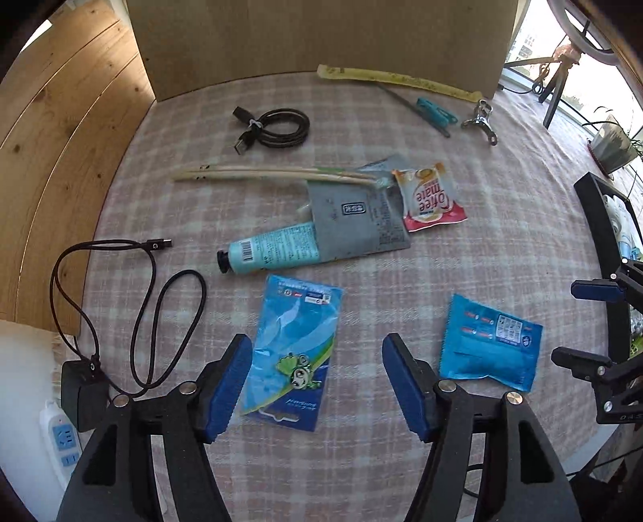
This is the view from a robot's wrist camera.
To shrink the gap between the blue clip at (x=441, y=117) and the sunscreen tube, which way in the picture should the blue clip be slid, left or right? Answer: Left
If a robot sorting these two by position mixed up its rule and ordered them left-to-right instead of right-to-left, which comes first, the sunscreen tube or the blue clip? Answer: The sunscreen tube
